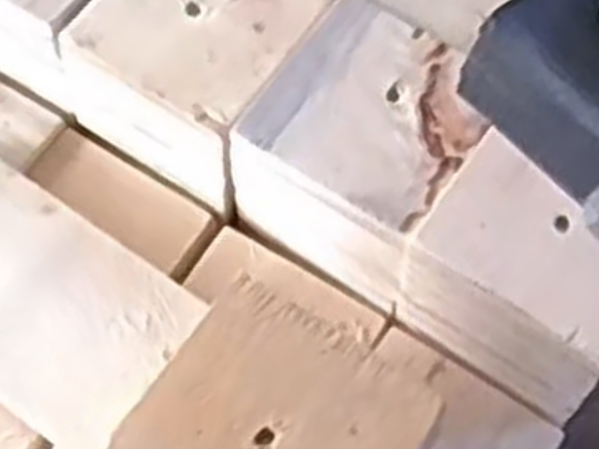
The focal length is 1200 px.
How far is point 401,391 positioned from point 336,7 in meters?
0.189

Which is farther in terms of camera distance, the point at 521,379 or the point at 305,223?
the point at 305,223

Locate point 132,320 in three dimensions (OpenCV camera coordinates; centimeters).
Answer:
(-7.3, 4.1, 53.3)

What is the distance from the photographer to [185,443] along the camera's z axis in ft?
1.375

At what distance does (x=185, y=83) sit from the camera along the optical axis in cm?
51.7

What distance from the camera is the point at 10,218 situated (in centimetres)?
55.2

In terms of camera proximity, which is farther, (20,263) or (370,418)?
(20,263)

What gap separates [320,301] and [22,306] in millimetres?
132

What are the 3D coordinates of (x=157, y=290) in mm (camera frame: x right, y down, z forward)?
(-63, 29, 539)

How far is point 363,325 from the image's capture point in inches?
21.76

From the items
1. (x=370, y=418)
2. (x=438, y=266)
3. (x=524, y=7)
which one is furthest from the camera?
(x=438, y=266)

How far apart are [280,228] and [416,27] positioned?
0.391 ft

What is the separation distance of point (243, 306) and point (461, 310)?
0.353 feet

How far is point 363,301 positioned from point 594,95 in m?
0.227

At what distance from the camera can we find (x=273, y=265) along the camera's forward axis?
0.563 meters

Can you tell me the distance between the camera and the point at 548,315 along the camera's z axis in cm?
46.9

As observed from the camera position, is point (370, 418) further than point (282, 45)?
No

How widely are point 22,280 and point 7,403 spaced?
53 millimetres

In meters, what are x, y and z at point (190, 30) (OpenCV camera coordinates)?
(-0.049, -0.086, 0.529)

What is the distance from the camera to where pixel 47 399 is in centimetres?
52.4

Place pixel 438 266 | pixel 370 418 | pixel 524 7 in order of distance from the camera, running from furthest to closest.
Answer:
pixel 438 266, pixel 370 418, pixel 524 7

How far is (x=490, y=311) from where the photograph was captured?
0.482m

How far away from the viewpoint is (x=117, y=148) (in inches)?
23.29
